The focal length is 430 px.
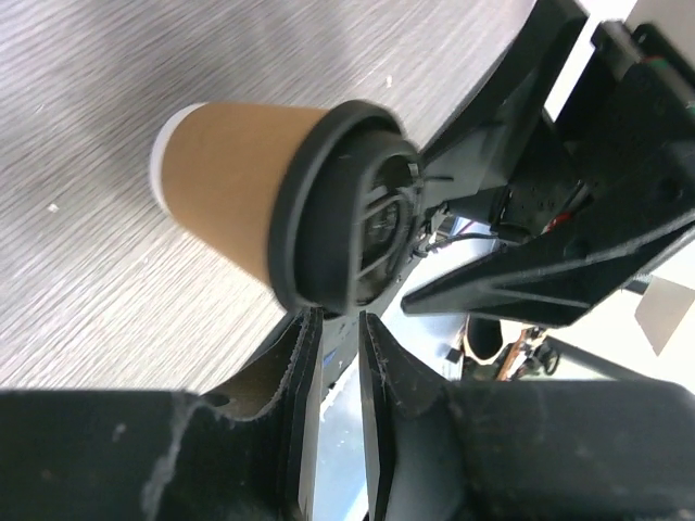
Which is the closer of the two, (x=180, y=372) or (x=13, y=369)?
(x=13, y=369)

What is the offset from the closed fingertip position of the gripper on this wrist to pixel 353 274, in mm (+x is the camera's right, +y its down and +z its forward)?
(5, -15, -10)

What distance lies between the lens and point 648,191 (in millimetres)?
135

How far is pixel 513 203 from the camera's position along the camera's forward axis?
0.786 feet

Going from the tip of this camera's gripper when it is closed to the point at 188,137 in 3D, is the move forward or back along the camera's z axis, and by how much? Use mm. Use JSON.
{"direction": "forward", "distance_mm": 23}

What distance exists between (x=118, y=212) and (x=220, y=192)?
6.2 centimetres

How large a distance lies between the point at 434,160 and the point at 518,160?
0.050 metres

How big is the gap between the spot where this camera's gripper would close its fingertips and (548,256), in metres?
0.083

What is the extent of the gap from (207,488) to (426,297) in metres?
0.160

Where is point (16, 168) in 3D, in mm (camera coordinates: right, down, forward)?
(-116, -33, 147)

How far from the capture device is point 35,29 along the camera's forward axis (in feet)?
0.453

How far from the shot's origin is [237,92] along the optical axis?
0.704 feet

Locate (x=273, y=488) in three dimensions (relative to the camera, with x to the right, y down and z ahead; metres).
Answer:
(-0.011, 0.034, 0.063)

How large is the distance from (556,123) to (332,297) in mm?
142

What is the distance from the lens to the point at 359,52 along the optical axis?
28.6 centimetres

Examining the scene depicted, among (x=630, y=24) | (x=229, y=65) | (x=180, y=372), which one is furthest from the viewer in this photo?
(x=180, y=372)

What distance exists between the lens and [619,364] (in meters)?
3.862

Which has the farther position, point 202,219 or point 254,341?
point 254,341

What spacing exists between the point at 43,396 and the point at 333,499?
63.6cm

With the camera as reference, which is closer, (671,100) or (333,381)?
(671,100)

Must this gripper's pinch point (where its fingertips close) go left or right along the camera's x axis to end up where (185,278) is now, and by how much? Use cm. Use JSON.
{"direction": "left", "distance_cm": 8.5}

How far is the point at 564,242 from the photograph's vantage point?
0.520 ft

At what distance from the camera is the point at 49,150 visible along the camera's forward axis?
0.504 feet

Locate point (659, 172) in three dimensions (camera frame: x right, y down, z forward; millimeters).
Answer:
(97, -28, 131)

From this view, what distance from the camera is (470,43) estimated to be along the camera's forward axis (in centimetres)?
43.0

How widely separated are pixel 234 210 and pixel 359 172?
0.048 metres

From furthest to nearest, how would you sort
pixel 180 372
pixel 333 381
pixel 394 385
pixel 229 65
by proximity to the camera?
1. pixel 333 381
2. pixel 180 372
3. pixel 229 65
4. pixel 394 385
